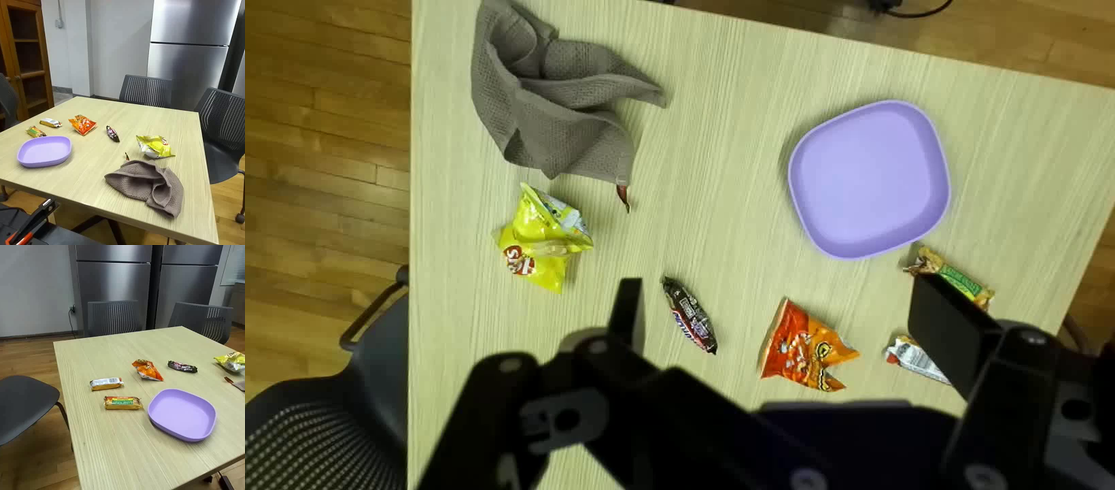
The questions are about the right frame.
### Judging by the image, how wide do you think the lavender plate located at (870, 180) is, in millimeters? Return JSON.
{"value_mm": 188}

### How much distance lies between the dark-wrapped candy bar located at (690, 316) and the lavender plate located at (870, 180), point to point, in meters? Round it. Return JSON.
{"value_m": 0.30}

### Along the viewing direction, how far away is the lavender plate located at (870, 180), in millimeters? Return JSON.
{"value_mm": 637}

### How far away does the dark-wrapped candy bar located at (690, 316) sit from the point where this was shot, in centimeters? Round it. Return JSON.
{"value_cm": 69}

